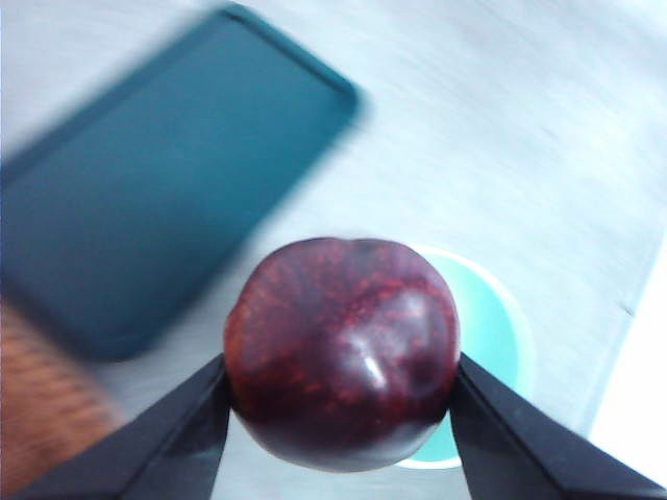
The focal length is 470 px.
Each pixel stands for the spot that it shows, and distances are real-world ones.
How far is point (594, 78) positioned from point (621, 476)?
461 millimetres

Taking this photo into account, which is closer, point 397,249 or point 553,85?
point 397,249

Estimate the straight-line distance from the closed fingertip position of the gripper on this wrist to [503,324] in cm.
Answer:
18.5

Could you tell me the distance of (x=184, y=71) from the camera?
36.6 cm

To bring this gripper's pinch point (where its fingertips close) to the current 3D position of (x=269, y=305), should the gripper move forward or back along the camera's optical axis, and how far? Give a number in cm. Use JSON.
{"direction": "back", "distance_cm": 2.3}

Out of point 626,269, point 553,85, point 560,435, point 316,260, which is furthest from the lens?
point 553,85

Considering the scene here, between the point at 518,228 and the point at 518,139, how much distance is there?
8.5cm

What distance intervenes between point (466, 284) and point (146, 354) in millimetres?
201

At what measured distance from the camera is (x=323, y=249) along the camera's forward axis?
10.7 centimetres

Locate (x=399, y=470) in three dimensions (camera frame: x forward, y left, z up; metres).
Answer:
(0.287, -0.035, -0.133)

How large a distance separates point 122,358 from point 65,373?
0.182 ft

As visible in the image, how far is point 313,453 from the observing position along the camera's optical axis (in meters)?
0.10

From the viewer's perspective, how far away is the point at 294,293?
0.10 m

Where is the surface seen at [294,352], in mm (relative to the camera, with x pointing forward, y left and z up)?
(92, 9, -20)

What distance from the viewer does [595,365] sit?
1.094 ft

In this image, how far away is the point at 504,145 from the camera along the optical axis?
39.4 cm

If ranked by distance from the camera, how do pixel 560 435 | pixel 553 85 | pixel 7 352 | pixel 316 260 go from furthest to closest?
1. pixel 553 85
2. pixel 7 352
3. pixel 316 260
4. pixel 560 435

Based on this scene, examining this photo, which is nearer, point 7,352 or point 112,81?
point 7,352

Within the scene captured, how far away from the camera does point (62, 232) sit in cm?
30.3

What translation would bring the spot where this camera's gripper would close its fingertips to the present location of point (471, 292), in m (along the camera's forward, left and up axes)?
(0.172, -0.080, 0.004)

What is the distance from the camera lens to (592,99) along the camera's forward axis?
1.411ft

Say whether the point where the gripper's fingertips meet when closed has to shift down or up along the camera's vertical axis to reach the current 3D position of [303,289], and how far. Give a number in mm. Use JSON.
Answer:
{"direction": "up", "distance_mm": 22}

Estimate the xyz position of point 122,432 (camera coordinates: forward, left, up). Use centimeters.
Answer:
(8.4, 3.9, -3.2)

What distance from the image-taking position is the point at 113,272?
11.76 inches

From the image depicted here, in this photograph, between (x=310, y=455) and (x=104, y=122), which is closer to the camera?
(x=310, y=455)

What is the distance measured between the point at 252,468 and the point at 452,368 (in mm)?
211

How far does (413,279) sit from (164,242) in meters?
0.25
